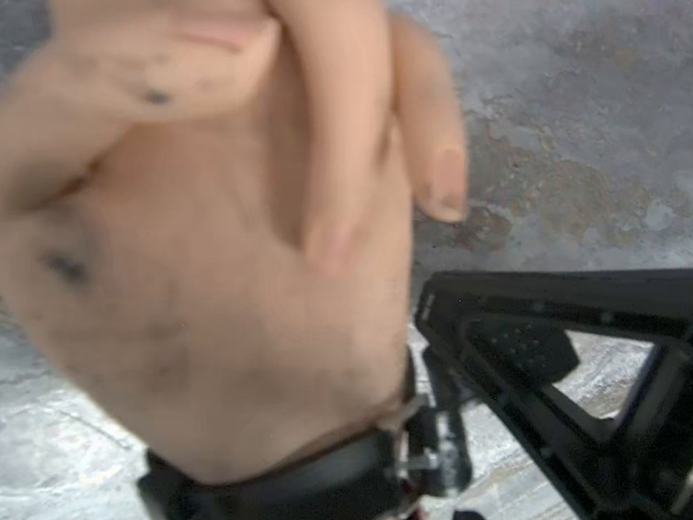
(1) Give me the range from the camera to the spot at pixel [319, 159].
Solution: about 8.0 centimeters
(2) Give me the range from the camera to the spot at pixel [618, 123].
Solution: about 18.4 centimeters
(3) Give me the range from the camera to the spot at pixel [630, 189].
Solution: about 19.4 centimeters
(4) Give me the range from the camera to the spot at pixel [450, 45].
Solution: about 15.1 centimeters
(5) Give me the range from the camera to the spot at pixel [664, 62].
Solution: about 18.7 centimeters
